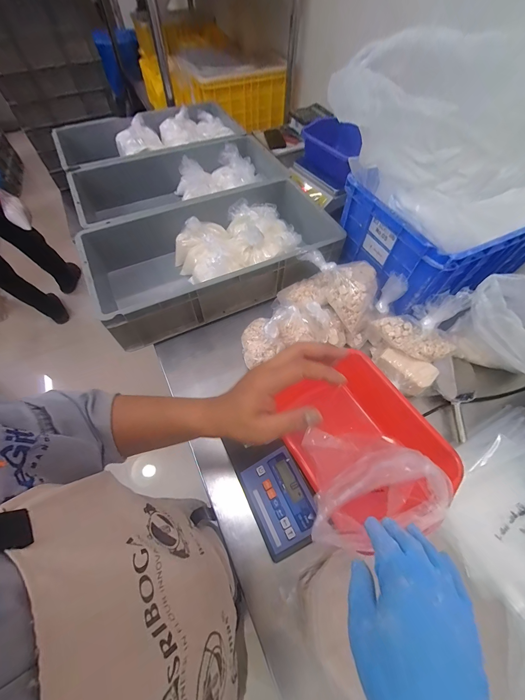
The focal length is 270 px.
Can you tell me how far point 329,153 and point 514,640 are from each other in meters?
1.493

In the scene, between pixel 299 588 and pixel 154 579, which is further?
pixel 299 588

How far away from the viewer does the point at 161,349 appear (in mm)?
736

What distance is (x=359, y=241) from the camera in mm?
753

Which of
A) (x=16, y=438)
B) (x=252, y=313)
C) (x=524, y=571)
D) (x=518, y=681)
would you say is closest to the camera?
(x=16, y=438)

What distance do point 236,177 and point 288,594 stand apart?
3.993 ft

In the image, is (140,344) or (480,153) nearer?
(480,153)

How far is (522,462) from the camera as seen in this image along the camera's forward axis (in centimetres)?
55.8

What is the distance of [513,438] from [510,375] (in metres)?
0.220

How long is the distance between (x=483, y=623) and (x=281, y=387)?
0.568 m

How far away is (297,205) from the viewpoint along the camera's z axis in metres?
0.941

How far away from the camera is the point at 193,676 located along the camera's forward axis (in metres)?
0.228

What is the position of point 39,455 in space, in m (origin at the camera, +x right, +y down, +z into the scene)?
(-0.198, 0.094, 0.243)

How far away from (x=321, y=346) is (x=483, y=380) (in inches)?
25.84

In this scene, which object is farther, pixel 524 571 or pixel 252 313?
pixel 252 313

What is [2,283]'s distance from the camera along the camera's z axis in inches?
69.44

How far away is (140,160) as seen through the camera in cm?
100.9

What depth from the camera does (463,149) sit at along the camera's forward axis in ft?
1.504

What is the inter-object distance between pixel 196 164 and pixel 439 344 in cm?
102.7

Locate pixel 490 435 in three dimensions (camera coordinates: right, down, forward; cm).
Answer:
(47.8, 17.9, 57.3)

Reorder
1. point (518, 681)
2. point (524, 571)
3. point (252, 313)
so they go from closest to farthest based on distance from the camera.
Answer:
point (518, 681) → point (524, 571) → point (252, 313)

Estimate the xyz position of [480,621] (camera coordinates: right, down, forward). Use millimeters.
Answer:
(363, 452, 455)

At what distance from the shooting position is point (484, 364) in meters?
0.696
